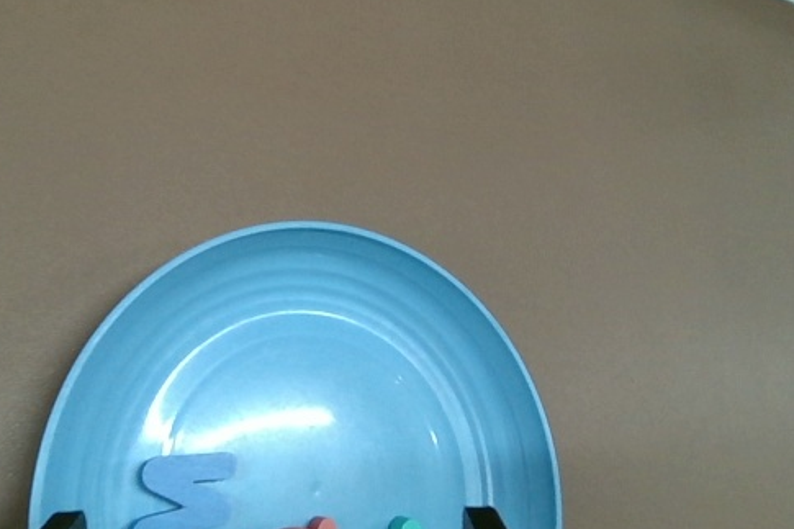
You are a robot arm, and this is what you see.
**To aim at the blue plate located at (313, 352), where should the TCP go, across and up or down, in cm?**
0.9 centimeters to the right, 2.3 centimeters up

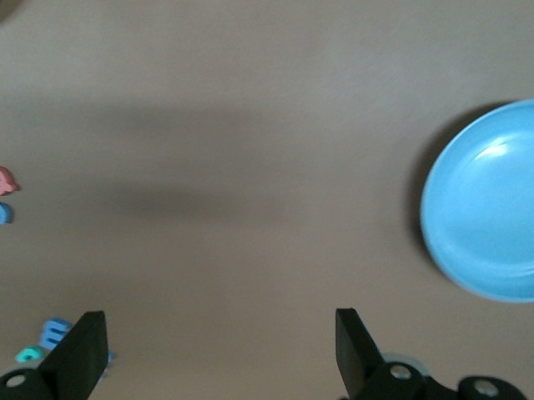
**To aim at the blue plate located at (494, 197), where should the TCP go, across and up or down, in cm?**
25.9 centimeters to the right, 1.0 centimeters up

